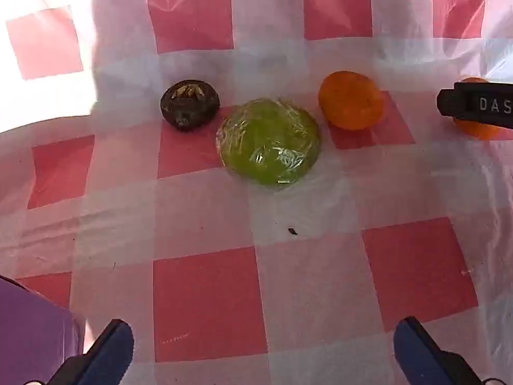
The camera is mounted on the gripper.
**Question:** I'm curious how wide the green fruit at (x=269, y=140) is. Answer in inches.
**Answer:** Probably around 2.2 inches.

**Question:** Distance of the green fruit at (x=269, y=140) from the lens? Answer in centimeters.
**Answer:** It's 16.3 centimeters away.

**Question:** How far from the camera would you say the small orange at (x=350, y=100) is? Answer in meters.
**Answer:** Roughly 0.172 meters.

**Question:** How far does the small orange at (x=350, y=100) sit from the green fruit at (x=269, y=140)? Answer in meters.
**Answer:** Roughly 0.056 meters in a straight line.

